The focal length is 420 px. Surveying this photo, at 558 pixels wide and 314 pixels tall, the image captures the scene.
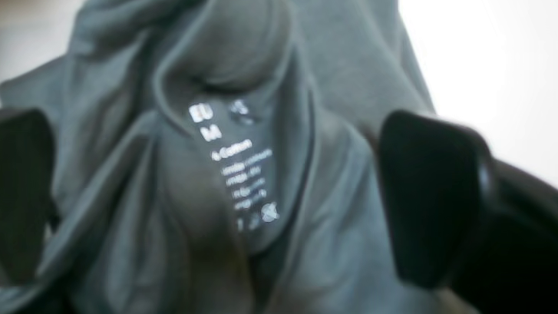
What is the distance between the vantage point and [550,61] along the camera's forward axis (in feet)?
0.545

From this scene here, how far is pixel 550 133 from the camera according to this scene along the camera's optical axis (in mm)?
170

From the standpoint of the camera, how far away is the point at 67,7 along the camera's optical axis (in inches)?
6.27

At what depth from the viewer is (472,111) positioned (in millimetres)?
168

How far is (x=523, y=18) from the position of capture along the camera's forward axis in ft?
0.538

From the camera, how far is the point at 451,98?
6.58 inches

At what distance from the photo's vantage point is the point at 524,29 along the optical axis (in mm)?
165

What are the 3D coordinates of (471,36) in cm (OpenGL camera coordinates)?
(6.7, 4.3, -16.5)

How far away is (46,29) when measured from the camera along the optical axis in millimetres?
161

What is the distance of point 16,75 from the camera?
163 mm

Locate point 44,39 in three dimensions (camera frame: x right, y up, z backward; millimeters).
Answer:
(-96, 49, -161)
